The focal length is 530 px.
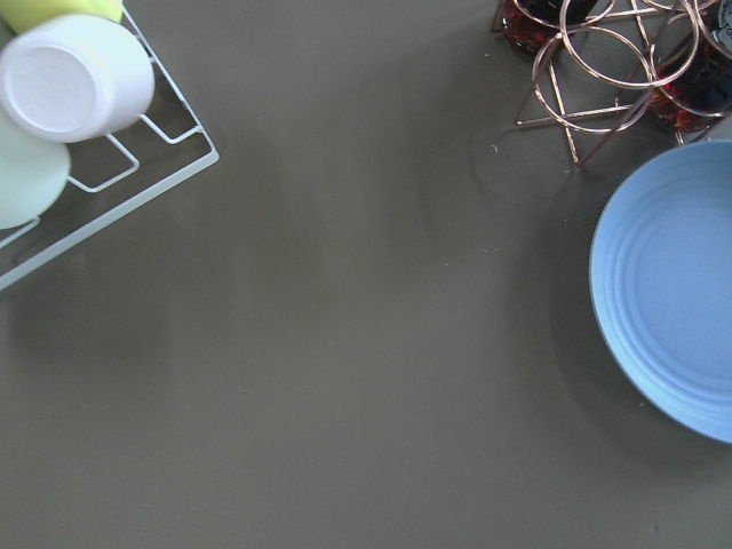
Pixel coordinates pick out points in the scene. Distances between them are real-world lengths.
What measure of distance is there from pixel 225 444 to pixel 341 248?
169 millimetres

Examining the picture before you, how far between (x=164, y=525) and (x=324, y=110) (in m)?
0.340

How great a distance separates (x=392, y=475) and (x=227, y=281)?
7.51 inches

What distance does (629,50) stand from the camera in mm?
452

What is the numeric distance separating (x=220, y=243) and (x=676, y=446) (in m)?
0.374

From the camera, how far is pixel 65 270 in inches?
16.40

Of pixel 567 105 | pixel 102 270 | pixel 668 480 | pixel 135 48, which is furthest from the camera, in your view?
pixel 567 105

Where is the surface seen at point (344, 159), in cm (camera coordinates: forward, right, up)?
(43.5, -1.8, 9.7)

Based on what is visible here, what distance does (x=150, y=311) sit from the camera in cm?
40.9

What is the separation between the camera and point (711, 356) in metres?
0.397

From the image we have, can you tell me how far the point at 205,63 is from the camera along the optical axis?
45.5 cm

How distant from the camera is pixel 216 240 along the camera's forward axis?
0.421 metres

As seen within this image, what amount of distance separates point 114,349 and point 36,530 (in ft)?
0.444

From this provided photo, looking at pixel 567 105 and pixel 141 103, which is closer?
pixel 141 103

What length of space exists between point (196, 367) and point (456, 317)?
20.0 cm

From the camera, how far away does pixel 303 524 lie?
0.374 meters

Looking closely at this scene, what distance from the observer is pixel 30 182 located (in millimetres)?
323

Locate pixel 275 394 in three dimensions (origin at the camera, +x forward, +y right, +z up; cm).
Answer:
(39.5, -6.8, -8.6)

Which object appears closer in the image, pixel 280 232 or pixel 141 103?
pixel 141 103

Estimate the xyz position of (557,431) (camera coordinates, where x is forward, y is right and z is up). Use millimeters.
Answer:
(387, 139, -112)

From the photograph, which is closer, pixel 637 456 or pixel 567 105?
pixel 637 456

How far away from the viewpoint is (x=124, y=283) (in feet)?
1.358

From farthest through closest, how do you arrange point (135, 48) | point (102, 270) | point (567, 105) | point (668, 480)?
point (567, 105), point (102, 270), point (668, 480), point (135, 48)
